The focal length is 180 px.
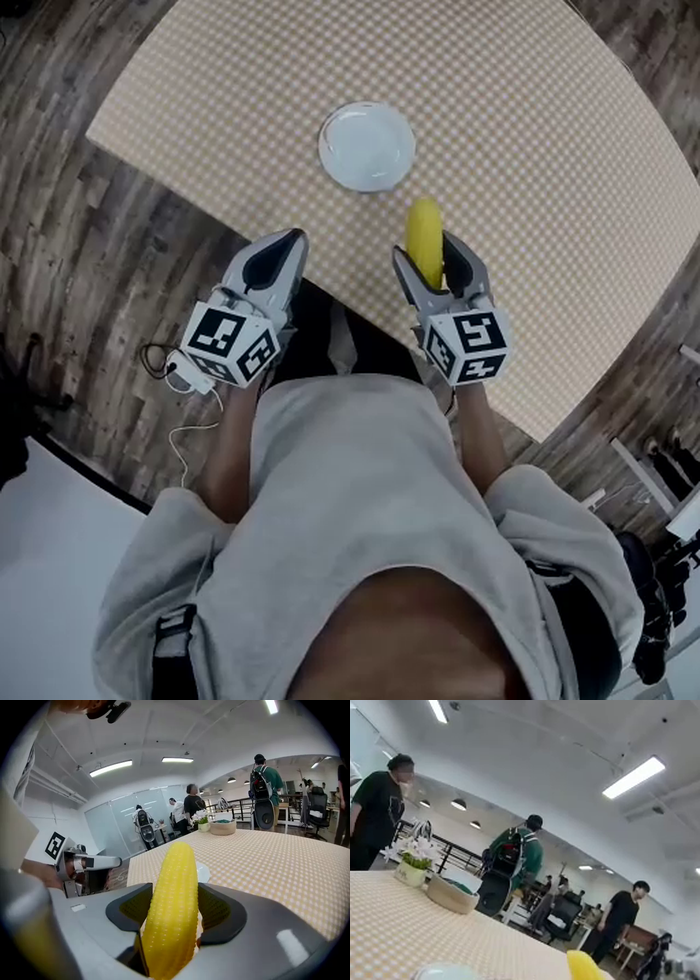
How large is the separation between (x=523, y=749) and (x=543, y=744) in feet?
1.681

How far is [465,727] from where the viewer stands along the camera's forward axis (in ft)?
13.219

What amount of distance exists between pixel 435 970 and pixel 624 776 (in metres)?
2.910

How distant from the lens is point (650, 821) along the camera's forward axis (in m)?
3.973

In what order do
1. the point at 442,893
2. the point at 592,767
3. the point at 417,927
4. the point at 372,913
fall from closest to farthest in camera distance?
the point at 372,913, the point at 417,927, the point at 442,893, the point at 592,767

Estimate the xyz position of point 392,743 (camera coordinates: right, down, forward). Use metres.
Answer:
(-2.632, -2.215, 3.193)

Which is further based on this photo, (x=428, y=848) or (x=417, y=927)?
(x=428, y=848)

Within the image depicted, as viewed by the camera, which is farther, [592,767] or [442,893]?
[592,767]

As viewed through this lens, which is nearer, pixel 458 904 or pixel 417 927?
pixel 417 927

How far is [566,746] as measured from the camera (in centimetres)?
360.1

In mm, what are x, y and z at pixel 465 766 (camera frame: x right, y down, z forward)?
(-1248, -1679, 3943)

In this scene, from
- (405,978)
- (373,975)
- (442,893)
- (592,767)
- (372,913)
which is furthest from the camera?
(592,767)

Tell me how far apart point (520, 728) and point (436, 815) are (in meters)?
3.799

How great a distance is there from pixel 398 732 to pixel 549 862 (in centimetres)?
488.3

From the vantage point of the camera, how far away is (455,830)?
584.5cm

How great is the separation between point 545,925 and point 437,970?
110.48 inches

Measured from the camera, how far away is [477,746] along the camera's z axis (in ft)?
13.220

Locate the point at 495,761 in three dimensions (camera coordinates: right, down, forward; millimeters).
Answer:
(-592, -1750, 4025)

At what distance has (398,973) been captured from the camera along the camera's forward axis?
0.601 feet

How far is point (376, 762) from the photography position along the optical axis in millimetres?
2999

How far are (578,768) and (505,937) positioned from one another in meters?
4.056

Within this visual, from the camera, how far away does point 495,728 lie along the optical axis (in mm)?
3846

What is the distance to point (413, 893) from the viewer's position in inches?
21.79
